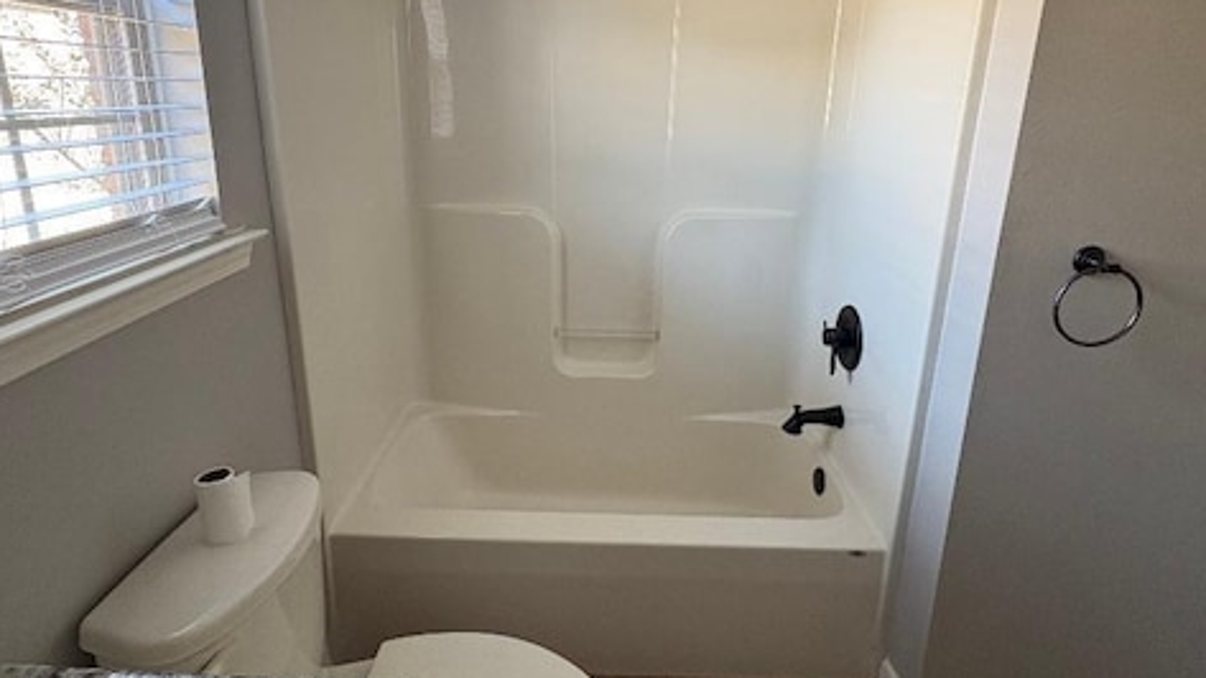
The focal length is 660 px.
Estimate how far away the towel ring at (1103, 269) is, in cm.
119.9
